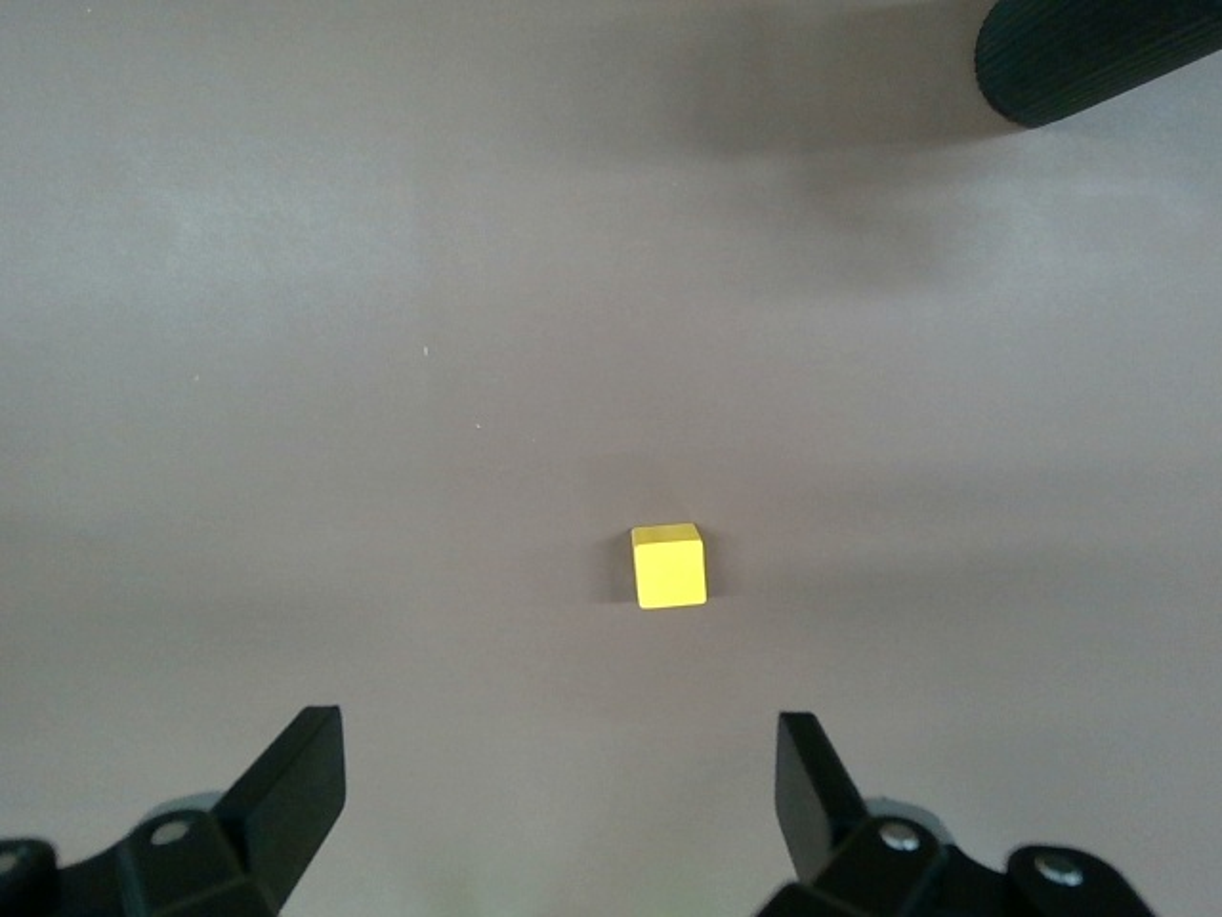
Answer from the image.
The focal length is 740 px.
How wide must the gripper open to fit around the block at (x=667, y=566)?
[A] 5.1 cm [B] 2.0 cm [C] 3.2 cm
A
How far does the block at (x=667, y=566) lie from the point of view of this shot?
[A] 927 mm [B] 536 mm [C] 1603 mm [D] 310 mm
B
